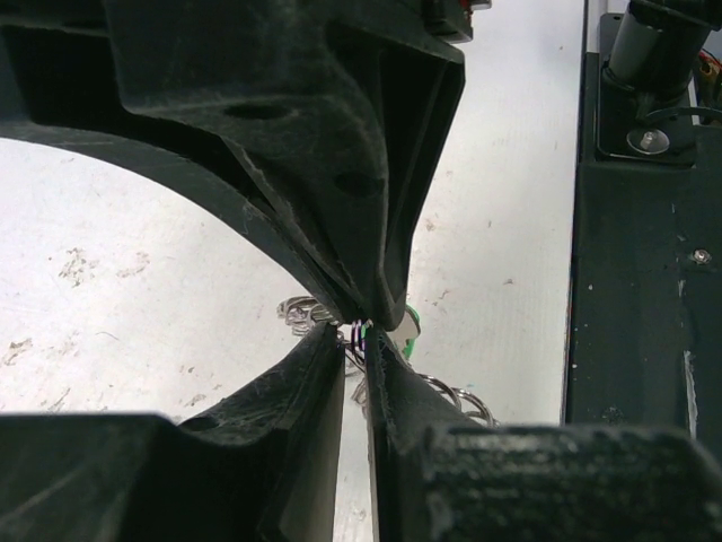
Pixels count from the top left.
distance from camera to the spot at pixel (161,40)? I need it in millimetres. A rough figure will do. 48 millimeters.
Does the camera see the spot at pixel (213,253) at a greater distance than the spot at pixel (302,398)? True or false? True.
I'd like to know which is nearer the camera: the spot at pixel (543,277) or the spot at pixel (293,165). The spot at pixel (293,165).
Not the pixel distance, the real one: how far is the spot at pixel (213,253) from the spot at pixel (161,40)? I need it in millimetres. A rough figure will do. 325 millimeters.
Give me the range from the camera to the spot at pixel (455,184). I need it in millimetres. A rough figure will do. 376 millimeters.
